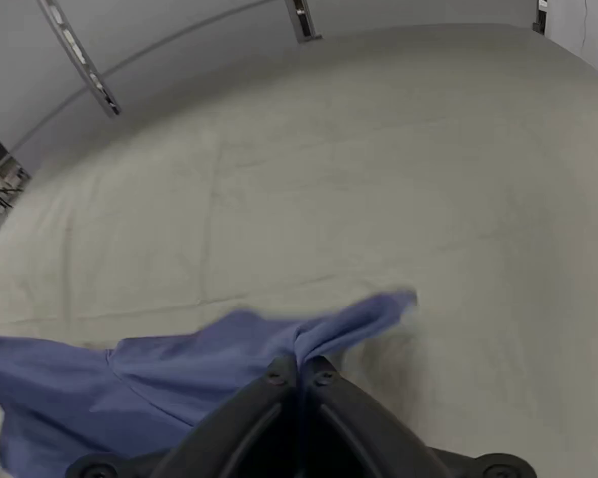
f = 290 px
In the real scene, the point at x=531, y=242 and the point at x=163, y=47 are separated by 143.2 cm, point to point.
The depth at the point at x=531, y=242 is 23.4 cm.
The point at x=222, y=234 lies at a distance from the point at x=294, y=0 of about 111.6 cm.
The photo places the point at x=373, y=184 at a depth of 32.9 cm.
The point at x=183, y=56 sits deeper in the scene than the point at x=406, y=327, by 83.3 cm.
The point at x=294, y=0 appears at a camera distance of 90.6 cm.
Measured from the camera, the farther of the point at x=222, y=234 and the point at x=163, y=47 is the point at x=163, y=47.
